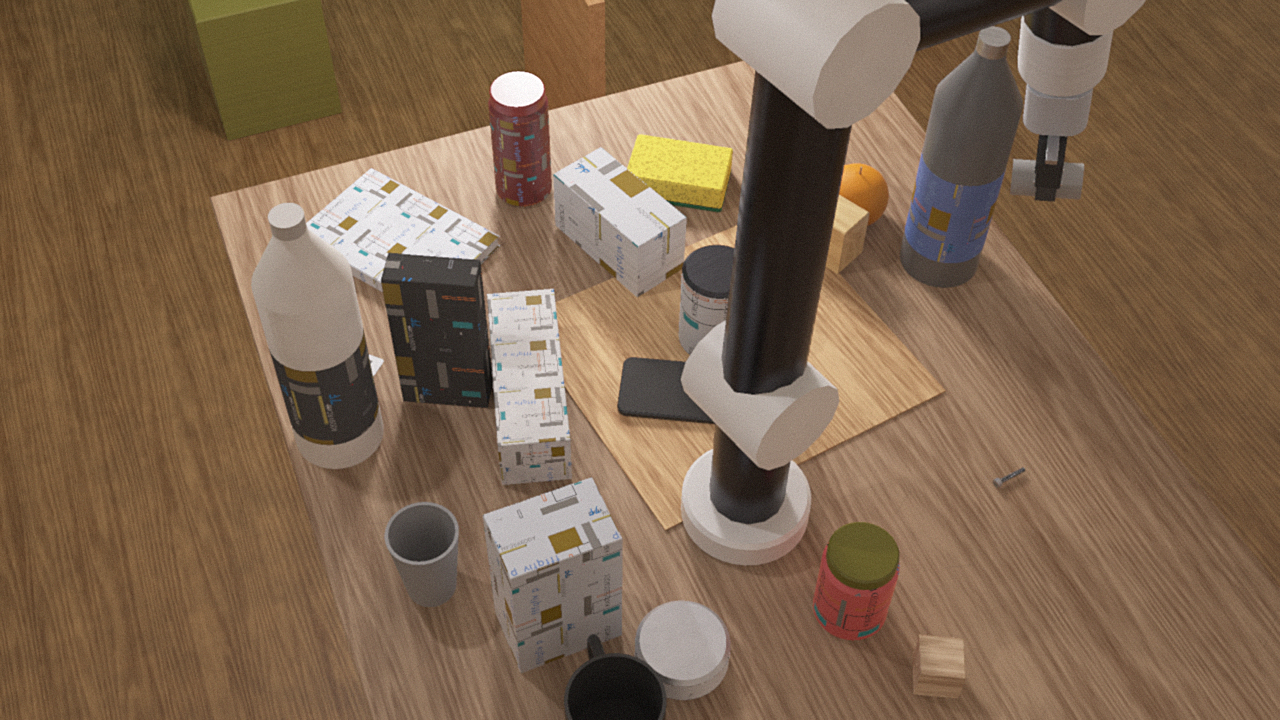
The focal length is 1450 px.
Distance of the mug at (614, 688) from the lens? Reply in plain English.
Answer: I'd estimate 127 cm.
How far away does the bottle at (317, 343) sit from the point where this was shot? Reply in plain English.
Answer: The depth is 129 cm.
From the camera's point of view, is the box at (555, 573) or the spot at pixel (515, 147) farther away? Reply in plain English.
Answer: My answer is the spot at pixel (515, 147).
